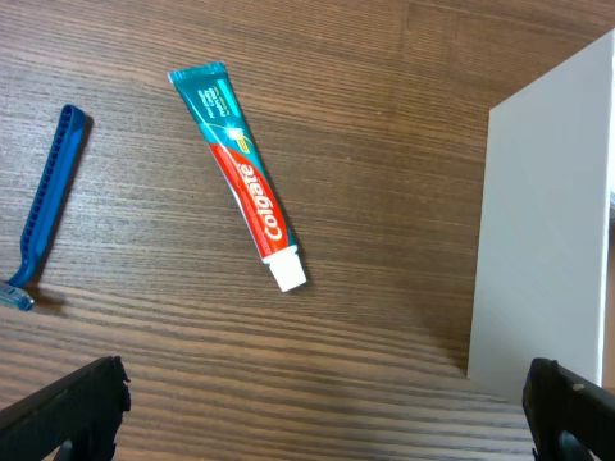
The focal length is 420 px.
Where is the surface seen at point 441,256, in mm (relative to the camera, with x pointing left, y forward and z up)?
(-88, 270, -17)

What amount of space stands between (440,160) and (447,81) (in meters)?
0.057

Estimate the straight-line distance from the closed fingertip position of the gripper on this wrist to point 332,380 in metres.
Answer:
0.171

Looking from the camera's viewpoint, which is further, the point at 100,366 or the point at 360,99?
the point at 360,99

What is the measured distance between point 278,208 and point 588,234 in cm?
15.8

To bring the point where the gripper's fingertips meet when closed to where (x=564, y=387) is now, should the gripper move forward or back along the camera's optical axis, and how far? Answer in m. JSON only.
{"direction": "back", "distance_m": 0.017}

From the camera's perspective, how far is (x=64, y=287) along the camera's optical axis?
0.240 m

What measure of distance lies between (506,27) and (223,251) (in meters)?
0.254

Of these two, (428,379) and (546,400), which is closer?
(546,400)

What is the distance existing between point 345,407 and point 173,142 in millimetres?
193

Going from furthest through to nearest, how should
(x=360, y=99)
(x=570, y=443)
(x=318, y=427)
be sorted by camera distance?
1. (x=360, y=99)
2. (x=318, y=427)
3. (x=570, y=443)

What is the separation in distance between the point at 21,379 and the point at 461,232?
27.6 centimetres

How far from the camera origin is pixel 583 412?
2.82 inches

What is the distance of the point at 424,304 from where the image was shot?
0.874 feet

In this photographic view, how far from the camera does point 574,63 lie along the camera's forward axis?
20.8 centimetres

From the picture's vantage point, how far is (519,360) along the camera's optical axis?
220 mm

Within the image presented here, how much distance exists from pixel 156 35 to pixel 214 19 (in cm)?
3.7

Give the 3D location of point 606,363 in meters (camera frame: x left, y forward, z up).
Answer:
(-0.208, 0.277, -0.092)

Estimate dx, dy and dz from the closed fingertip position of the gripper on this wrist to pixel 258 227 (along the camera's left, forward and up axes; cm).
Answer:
(3.1, 14.2, 3.6)

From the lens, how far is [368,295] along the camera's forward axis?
262 millimetres

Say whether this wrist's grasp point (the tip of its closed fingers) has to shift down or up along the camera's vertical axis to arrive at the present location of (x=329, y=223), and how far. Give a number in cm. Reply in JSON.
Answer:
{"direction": "up", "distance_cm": 3.8}

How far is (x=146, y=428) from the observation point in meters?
0.240

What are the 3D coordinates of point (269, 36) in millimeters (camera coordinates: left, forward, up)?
(24, 268, 125)

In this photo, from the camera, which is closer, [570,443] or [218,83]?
[570,443]

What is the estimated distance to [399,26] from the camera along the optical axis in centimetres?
28.0

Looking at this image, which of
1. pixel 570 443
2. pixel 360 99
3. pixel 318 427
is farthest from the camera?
pixel 360 99

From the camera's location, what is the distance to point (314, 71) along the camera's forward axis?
270mm
